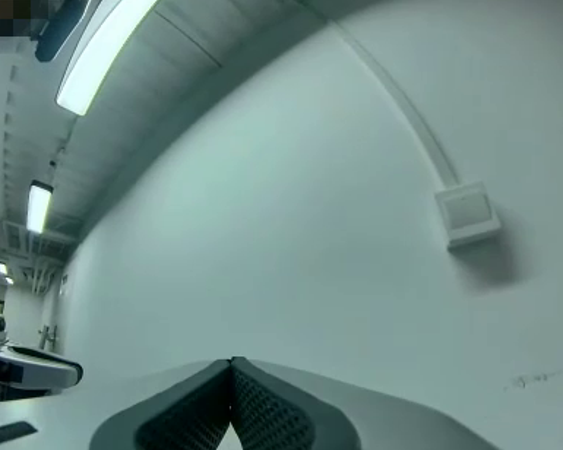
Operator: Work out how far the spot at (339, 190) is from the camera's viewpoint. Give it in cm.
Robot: 47.7
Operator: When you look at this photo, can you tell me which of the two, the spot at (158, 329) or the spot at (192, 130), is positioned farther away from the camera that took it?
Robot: spot at (192, 130)
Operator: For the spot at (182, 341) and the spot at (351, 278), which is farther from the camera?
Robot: spot at (182, 341)
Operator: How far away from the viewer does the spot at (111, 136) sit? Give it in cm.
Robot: 134.7
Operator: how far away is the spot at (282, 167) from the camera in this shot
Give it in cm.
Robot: 58.9
